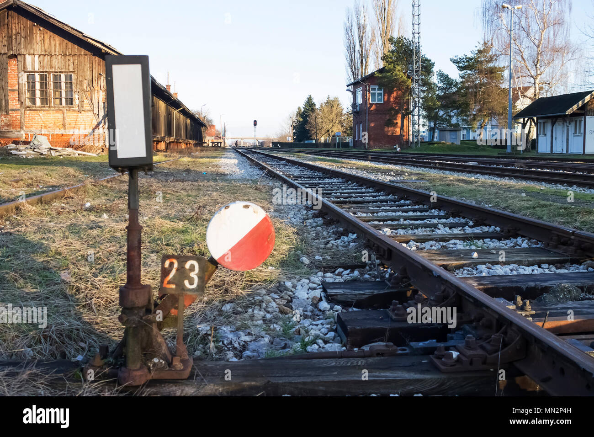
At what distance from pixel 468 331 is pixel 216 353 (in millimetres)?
1255

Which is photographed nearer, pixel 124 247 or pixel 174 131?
pixel 124 247

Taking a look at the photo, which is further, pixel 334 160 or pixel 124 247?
pixel 334 160

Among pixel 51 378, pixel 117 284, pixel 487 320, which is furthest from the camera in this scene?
pixel 117 284

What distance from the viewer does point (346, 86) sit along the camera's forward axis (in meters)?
56.7

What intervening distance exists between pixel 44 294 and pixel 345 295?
1868 mm

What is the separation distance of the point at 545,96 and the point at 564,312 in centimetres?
4089

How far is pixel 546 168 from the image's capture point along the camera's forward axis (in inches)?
572

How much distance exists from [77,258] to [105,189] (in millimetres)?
5053

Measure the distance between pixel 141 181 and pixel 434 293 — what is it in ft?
26.9

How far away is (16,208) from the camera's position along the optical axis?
5.78m

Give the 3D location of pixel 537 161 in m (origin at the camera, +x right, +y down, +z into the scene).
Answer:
(8.47, -2.00, 17.36)

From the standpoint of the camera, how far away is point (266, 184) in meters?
10.5

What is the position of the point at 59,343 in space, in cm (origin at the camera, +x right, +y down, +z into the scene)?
(-118, 62, 245)

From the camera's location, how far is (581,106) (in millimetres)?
27000

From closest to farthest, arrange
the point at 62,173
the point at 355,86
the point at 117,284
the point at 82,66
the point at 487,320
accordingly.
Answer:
the point at 487,320 → the point at 117,284 → the point at 62,173 → the point at 82,66 → the point at 355,86

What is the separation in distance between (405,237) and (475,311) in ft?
7.39

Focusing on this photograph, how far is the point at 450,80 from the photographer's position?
147 feet

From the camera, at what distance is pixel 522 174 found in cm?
1189

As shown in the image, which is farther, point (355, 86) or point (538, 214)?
point (355, 86)

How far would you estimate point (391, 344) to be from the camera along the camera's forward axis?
87.9 inches

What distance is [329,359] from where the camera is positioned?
84.4 inches

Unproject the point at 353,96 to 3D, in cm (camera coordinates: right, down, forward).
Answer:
(640, -1386, 5591)
